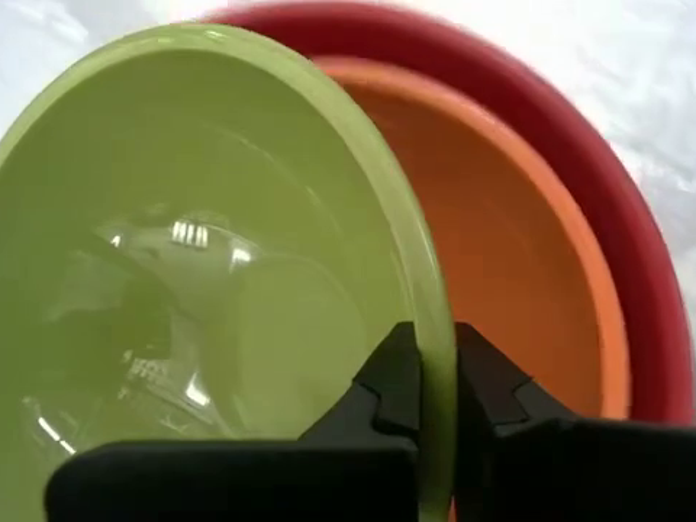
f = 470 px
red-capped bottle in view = No.
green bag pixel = Not visible.
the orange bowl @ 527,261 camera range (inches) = 7.3
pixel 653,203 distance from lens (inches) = 8.1
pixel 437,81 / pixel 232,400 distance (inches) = 5.6
